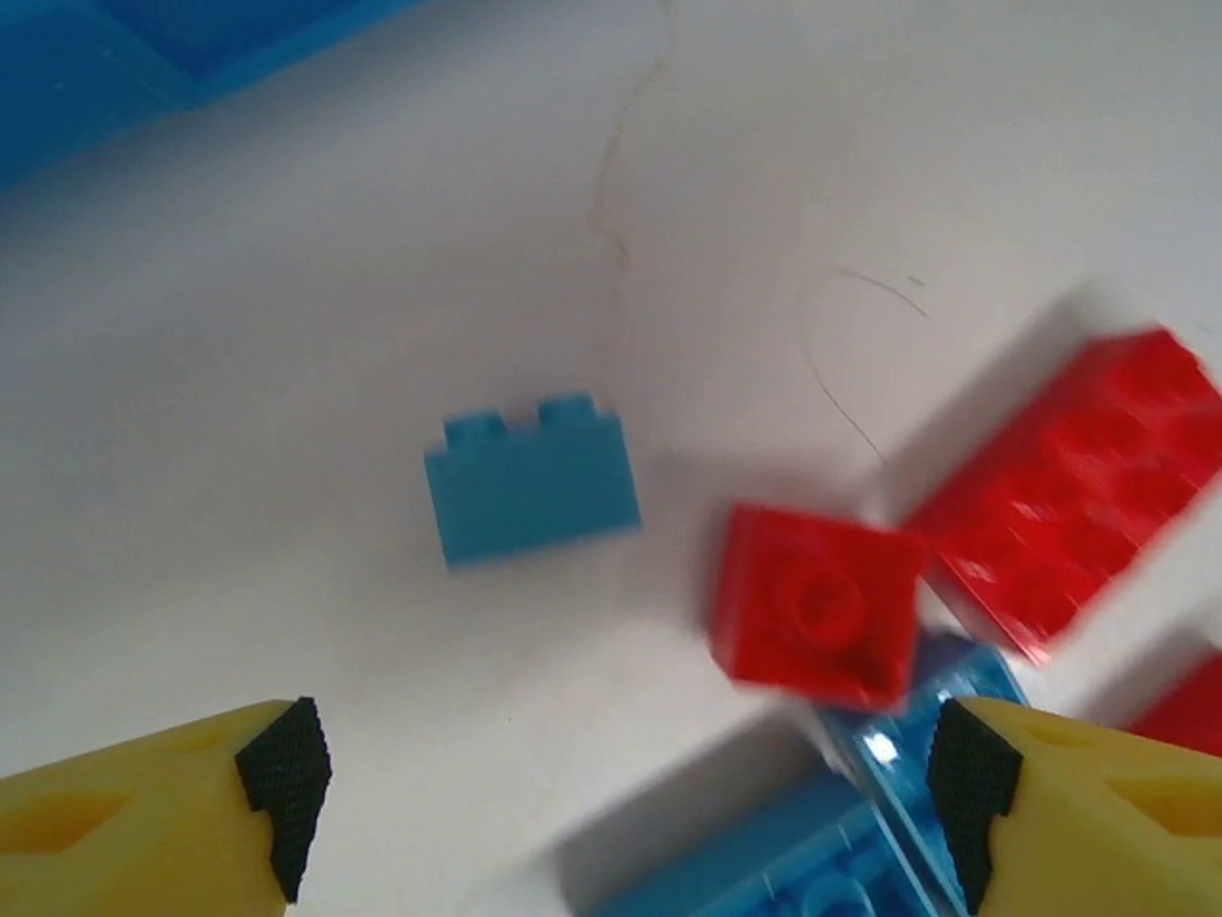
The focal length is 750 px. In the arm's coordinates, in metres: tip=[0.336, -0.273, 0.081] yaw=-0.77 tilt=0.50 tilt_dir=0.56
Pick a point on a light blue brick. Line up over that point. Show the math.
Light blue brick: at (898, 736)
Spot straight below the gripper: (588, 640)
Error right in the picture ≈ 0.056 m
Error up in the picture ≈ -0.016 m
Picture right, in the arm's axes = (cos(yaw), sin(yaw)) = (cos(-0.77), sin(-0.77)) = (0.718, -0.696)
Picture up, in the arm's axes = (-sin(yaw), cos(yaw)) = (0.696, 0.718)
Move = error right * picture right + error up * picture up = 0.056 * (0.718, -0.696) + (-0.016) * (0.696, 0.718) = (0.029, -0.050) m
New position = tip + move = (0.336, -0.273) + (0.029, -0.050) = (0.365, -0.323) m
Length of the move = sqrt(0.029^2 + (-0.050)^2) = 0.058 m
Already lined up (within 0.02 m)? 0.058 >= 0.02, so no
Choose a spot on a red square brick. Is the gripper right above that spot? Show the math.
Red square brick: at (821, 602)
Spot straight below the gripper: (588, 640)
Error right in the picture ≈ 0.040 m
Error up in the picture ≈ 0.010 m
Picture right, in the arm's axes = (cos(yaw), sin(yaw)) = (cos(-0.77), sin(-0.77)) = (0.718, -0.696)
Picture up, in the arm's axes = (-sin(yaw), cos(yaw)) = (0.696, 0.718)
Move = error right * picture right + error up * picture up = 0.040 * (0.718, -0.696) + 0.010 * (0.696, 0.718) = (0.036, -0.021) m
New position = tip + move = (0.336, -0.273) + (0.036, -0.021) = (0.372, -0.294) m
Length of the move = sqrt(0.036^2 + (-0.021)^2) = 0.042 m
Lined up (within 0.02 m)? 0.042 >= 0.02, so no
